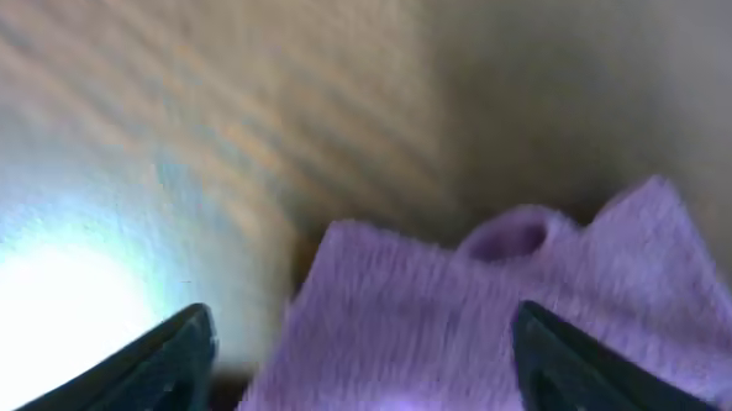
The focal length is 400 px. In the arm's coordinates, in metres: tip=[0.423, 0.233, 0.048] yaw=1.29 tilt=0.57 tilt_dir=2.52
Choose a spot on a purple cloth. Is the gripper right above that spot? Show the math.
Purple cloth: pixel (398, 341)
Going straight down, the gripper lands at: (336, 310)
Error right in the picture: about 0.018 m
Error up in the picture: about -0.008 m
Picture right, in the arm's axes = (cos(yaw), sin(yaw)) = (cos(1.29), sin(1.29)) = (0.277, 0.961)
Picture up, in the arm's axes = (-sin(yaw), cos(yaw)) = (-0.961, 0.277)
Move = error right * picture right + error up * picture up = 0.018 * (0.277, 0.961) + (-0.008) * (-0.961, 0.277) = (0.013, 0.015) m
Goal = tip + move = (0.423, 0.233) + (0.013, 0.015) = (0.436, 0.248) m
Length of the move = sqrt(0.013^2 + 0.015^2) = 0.01985 m
Lined up (within 0.02 m)? 0.01985 < 0.02, so yes
